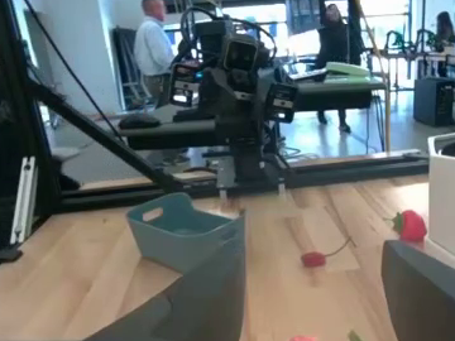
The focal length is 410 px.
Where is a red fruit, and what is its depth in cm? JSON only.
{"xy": [408, 222], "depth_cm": 54.3}
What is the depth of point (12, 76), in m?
0.646
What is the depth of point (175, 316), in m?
0.065
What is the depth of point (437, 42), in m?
3.984
